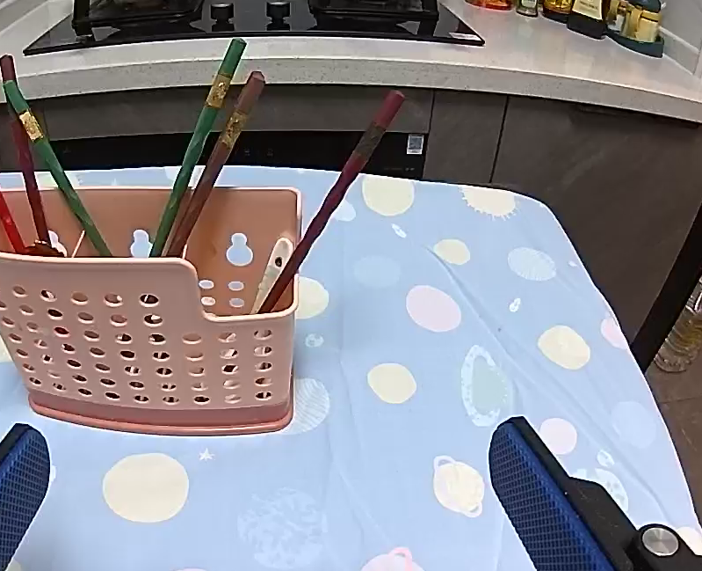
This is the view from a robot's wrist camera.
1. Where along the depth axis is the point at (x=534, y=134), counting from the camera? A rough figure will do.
82 centimetres
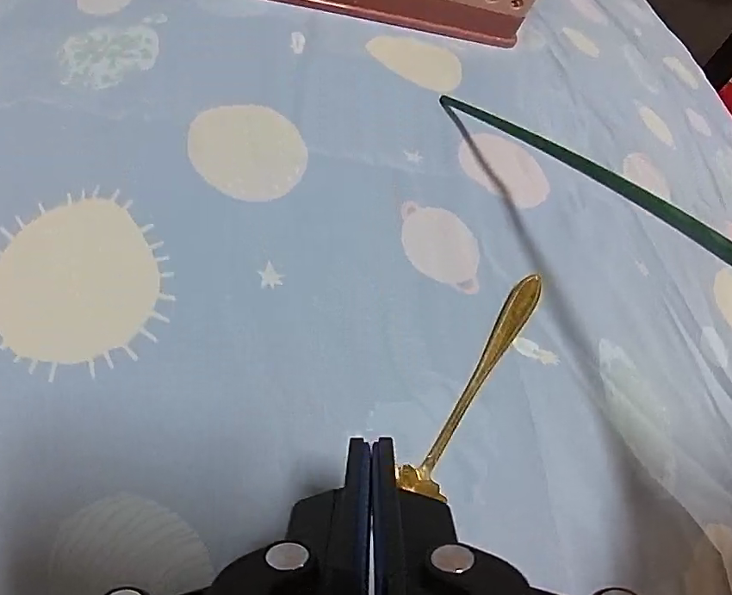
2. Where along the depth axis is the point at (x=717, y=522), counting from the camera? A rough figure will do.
18 centimetres
